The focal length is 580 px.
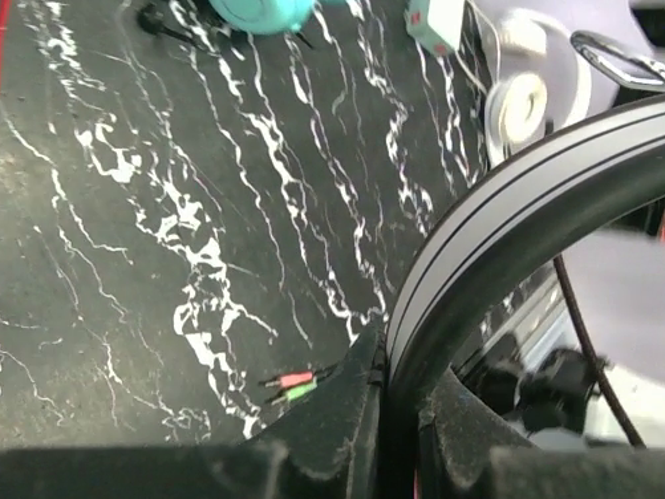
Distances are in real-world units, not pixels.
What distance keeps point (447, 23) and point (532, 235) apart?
24.08 inches

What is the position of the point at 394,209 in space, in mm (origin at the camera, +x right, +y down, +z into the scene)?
(66, -42, 595)

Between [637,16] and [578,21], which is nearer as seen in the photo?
[637,16]

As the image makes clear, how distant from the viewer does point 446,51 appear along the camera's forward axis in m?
0.651

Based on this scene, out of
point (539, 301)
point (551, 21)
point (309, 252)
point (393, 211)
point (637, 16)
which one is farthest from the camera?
point (539, 301)

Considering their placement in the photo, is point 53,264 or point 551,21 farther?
point 551,21

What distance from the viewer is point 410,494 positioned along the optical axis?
8.9cm

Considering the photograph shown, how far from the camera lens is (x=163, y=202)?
1.388 feet

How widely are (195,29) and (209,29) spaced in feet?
0.041

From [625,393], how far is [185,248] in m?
0.434

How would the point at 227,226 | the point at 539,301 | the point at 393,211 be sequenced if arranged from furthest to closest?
the point at 539,301 > the point at 393,211 > the point at 227,226

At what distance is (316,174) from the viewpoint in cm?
52.4

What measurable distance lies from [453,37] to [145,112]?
1.226ft

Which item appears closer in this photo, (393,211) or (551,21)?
(393,211)

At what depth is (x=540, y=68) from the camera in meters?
0.718

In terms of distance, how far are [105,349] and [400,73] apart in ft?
1.343

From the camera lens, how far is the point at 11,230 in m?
0.358

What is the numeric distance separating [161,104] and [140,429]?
226mm

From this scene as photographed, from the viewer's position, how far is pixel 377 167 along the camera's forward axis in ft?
1.912

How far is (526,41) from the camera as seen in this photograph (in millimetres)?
687

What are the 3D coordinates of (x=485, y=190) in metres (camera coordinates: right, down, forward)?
(0.028, -0.011, 0.103)

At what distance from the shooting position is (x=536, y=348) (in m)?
0.785

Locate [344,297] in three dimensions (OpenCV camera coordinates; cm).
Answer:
(1.3, 4.5, 53.5)
